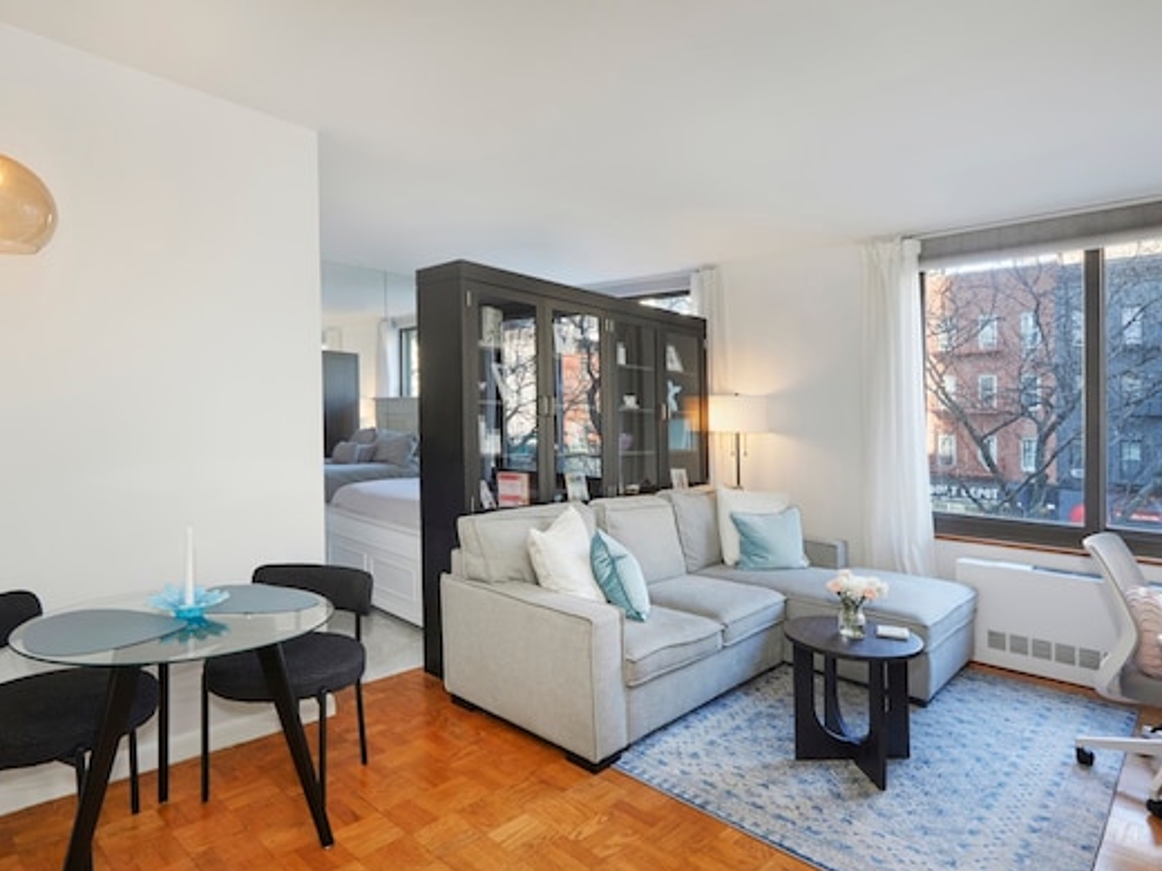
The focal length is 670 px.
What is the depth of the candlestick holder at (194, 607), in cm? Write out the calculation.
Edges: (152, 596), (227, 599)
Real size ≈ 23.2 cm
Apparent size = √((227 - 152)² + (599 - 596)²) = 75 px
Depth = focal length × real size / apparent size = 670 × 23.2 / 75 = 207.3 cm
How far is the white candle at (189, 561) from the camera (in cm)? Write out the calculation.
Edges: (189, 527), (188, 606)
Real size ≈ 24.4 cm
Apparent size = √((189 - 188)² + (606 - 527)²) = 79 px
Depth = focal length × real size / apparent size = 670 × 24.4 / 79 = 206.9 cm
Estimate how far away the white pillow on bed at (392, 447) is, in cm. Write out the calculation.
Edges: (374, 449), (417, 449)
Real size ≈ 35.9 cm
Apparent size = 417 - 374 = 43 px
Depth = focal length × real size / apparent size = 670 × 35.9 / 43 = 559.4 cm
